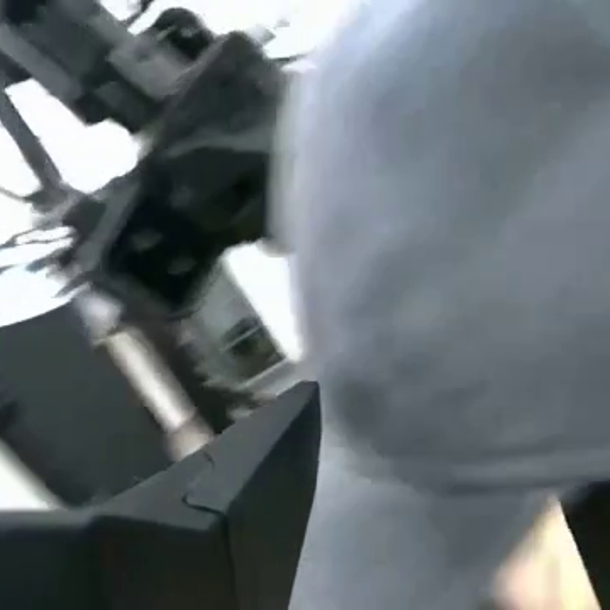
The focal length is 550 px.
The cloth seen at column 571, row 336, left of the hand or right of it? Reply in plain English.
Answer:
Pretty sure it's right.
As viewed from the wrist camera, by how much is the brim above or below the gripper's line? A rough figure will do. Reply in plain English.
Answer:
Nudge it 34 millimeters down.
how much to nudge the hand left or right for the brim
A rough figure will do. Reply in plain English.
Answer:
For the brim: 2 millimeters left.
